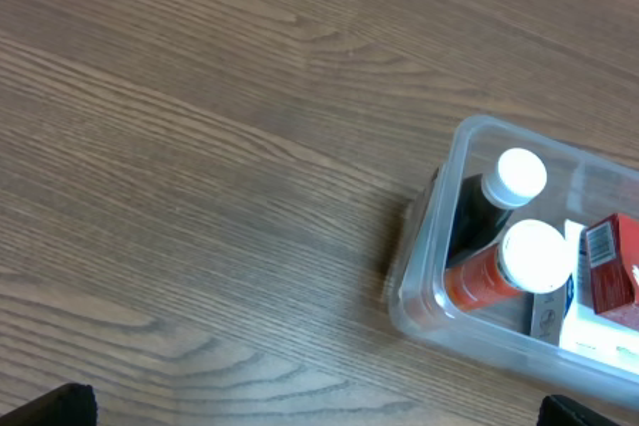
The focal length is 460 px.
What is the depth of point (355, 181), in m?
0.362
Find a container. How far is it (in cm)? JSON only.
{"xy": [594, 189], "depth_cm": 30.6}
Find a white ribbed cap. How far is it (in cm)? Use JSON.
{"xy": [513, 185], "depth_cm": 24.9}
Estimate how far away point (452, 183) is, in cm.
26.0
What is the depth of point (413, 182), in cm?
37.3
